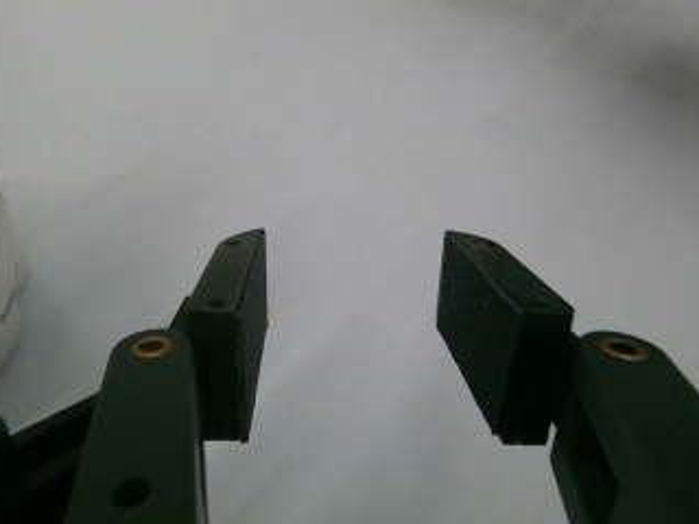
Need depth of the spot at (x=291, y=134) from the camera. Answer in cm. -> 22.2 centimeters or so.
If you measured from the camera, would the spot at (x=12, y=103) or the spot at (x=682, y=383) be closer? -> That would be the spot at (x=682, y=383).
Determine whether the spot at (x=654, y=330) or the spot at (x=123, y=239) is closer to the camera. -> The spot at (x=123, y=239) sits closer.
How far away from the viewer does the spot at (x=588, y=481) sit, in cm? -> 6.8 centimeters or so.
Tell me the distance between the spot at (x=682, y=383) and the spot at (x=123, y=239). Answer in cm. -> Straight line: 17.3 centimeters.
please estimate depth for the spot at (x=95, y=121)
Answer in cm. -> The depth is 19.8 centimeters.
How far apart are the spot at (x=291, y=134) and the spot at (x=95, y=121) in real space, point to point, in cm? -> Approximately 8.7 centimeters.
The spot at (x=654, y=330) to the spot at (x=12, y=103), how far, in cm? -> My estimate is 29.7 centimeters.
